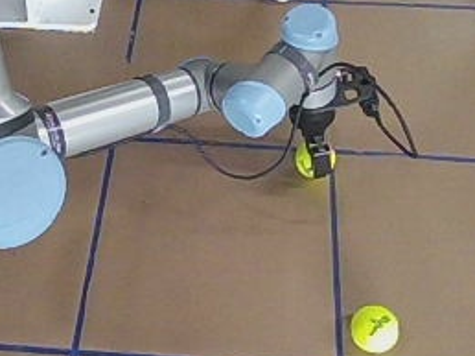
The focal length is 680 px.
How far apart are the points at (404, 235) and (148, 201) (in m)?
0.43
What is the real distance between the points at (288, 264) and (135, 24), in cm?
61.9
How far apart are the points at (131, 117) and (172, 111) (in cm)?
6.7
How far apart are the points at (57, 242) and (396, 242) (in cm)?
56.2
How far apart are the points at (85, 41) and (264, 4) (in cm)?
38.7
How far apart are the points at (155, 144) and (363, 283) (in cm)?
43.9
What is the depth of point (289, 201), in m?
1.17
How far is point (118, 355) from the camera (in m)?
1.02
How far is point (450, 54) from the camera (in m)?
1.38
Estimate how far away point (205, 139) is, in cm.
125.3
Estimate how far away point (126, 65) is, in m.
1.35
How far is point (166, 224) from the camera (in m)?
1.15
